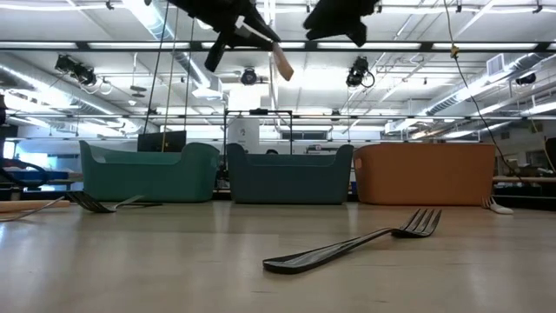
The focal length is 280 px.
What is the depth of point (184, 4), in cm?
42.5
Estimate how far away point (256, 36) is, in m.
0.479
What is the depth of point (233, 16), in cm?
44.1
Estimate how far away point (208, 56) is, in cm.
47.1
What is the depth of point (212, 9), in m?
0.425
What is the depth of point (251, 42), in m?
0.462
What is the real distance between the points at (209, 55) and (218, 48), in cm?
2.5
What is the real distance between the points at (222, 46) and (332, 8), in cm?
19.3
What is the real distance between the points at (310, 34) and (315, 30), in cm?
0.9
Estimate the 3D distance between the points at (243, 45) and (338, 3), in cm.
15.9
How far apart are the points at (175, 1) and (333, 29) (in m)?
0.240
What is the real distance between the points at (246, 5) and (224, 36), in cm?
5.7
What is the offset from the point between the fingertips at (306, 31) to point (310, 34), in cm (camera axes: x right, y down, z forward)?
0.8, -0.1, 1.0
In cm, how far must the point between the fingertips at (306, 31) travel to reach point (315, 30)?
1.9
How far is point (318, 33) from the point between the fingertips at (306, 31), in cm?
2.1
